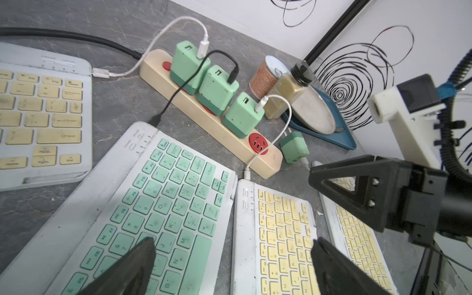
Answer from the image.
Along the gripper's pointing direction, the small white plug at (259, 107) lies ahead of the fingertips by 14.4 centimetres.
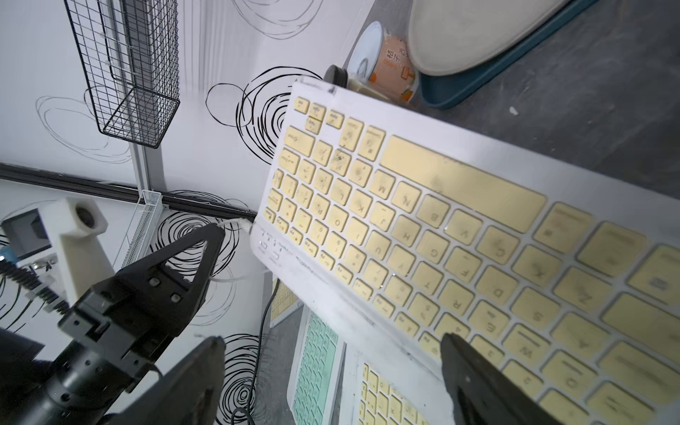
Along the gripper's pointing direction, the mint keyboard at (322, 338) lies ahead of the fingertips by 17.4 centimetres.
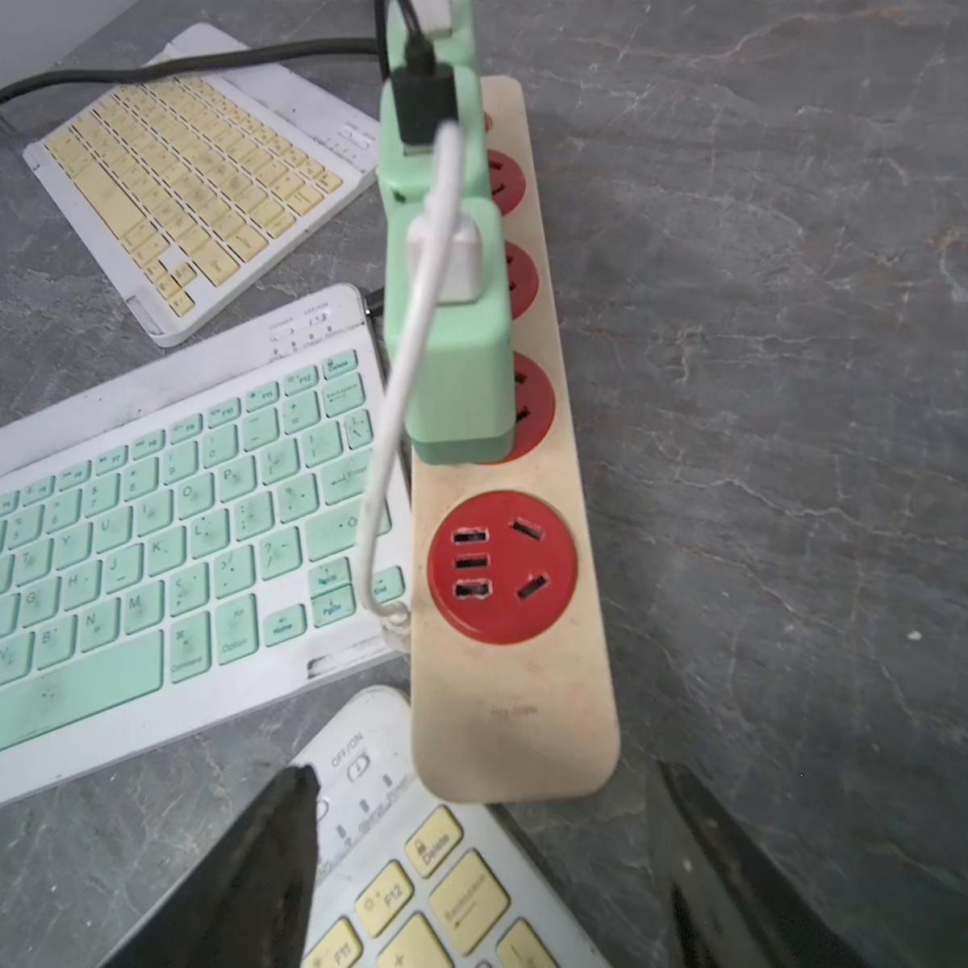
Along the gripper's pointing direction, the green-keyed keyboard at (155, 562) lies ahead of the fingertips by 9.5 centimetres.
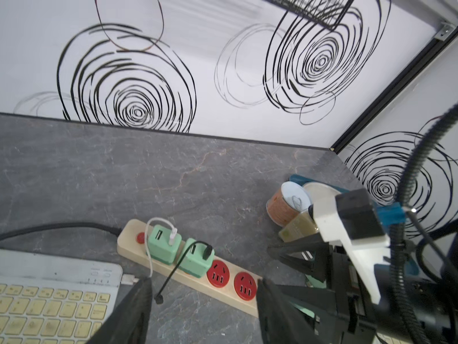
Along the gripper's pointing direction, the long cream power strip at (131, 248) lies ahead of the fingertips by 13.9 centimetres.
